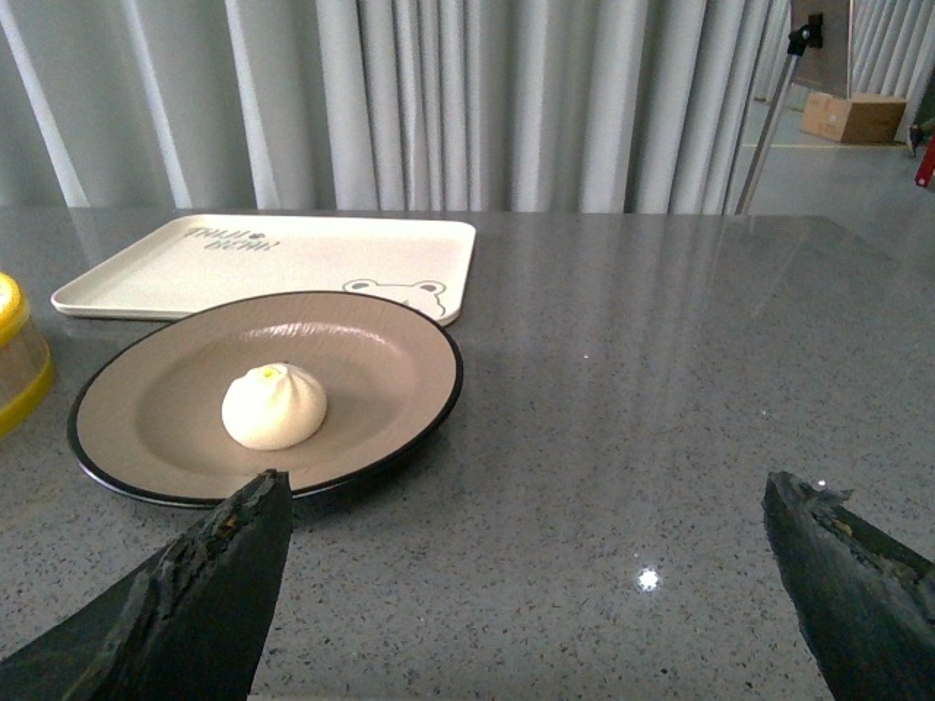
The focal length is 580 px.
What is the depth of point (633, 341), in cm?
48.2
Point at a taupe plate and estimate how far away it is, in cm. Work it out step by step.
Pixel: (148, 434)
Edge pixels: (69, 419), (462, 376)
Size in pixels = √((462 - 69)² + (419 - 376)²) = 395 px
Actual size ≈ 21.5 cm
Depth = focal length · actual size / size in pixels = 580 · 21.5 / 395 = 31.6 cm
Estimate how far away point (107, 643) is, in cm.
6.1
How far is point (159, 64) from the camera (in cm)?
70.5
